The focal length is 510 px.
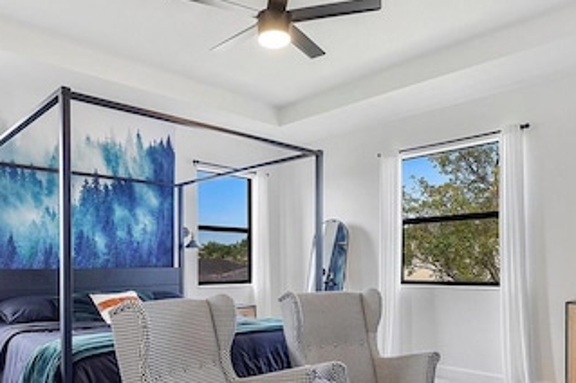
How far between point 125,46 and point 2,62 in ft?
3.06

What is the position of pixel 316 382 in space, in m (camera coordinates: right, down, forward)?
(0.16, 1.08, 2.78)

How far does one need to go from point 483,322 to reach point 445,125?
1.97 m

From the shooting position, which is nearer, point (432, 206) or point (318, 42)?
point (318, 42)

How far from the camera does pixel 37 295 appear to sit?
434 cm

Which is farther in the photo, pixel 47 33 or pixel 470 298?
pixel 470 298

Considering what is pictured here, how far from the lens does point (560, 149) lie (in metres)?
4.57

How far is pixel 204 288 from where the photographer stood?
5.92 m

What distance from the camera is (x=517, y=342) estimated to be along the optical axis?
4.39m

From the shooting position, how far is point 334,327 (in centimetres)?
337

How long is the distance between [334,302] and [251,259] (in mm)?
3098

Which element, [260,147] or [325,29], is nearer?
[325,29]

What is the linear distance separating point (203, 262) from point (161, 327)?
11.6 feet

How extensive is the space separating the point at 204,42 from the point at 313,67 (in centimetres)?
107

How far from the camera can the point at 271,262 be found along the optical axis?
6.49 meters

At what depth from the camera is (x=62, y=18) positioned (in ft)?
12.6

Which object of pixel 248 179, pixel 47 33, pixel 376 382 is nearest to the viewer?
pixel 376 382

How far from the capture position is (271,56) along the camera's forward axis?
4.58 metres

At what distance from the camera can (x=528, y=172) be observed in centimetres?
467

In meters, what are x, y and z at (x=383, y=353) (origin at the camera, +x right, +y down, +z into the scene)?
(0.99, 1.70, 5.21)

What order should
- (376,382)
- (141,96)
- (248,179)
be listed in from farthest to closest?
(248,179), (141,96), (376,382)

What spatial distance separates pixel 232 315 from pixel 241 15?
219cm

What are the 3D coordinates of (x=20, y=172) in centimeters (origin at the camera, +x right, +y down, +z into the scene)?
(-237, -15, 447)
